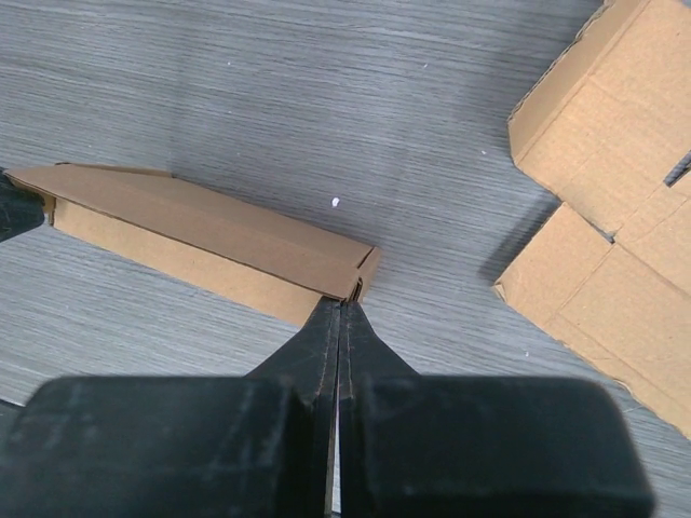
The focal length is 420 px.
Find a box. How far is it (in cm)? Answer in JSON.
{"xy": [260, 258], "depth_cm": 14.7}
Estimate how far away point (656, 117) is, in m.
0.20
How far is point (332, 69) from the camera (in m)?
0.22
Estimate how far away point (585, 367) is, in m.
0.23
